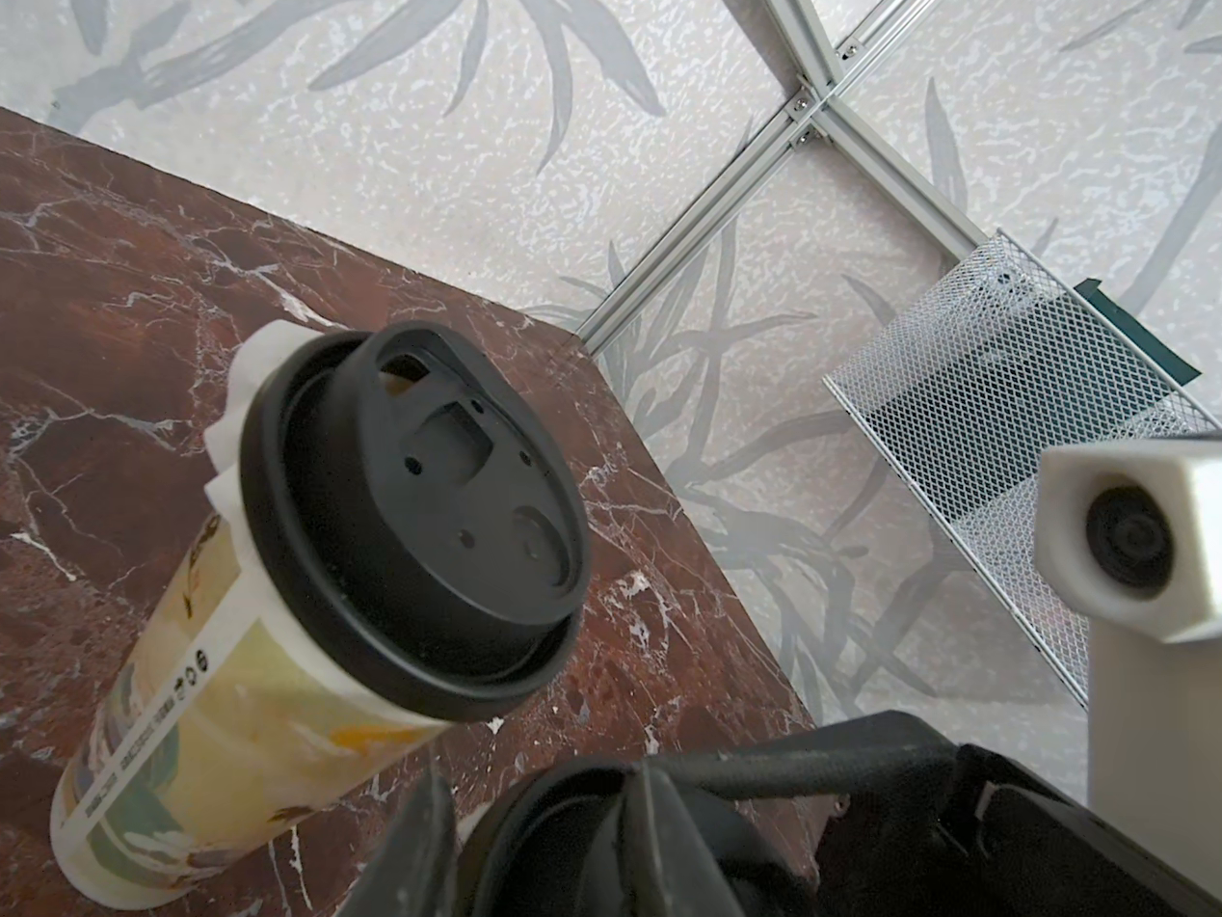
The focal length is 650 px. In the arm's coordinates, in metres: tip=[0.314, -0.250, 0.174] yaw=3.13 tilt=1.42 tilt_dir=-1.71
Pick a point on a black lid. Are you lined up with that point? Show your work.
Black lid: pixel (415, 510)
Going straight down, the gripper lands: below the picture
Offset right in the picture ≈ -0.028 m
Offset up in the picture ≈ 0.044 m
Picture right, in the arm's axes = (cos(yaw), sin(yaw)) = (cos(3.13), sin(3.13)) = (-1.000, 0.012)
Picture up, in the arm's axes = (-sin(yaw), cos(yaw)) = (-0.012, -1.000)
Move = offset right × picture right + offset up × picture up = -0.028 × (-1.000, 0.012) + 0.044 × (-0.012, -1.000) = (0.027, -0.044) m
Target = tip + move = (0.314, -0.250) + (0.027, -0.044) = (0.341, -0.294) m
Distance to move = √(0.027² + (-0.044)²) = 0.052 m
Lined up (within 0.02 m)? 0.052 ≥ 0.02, so no
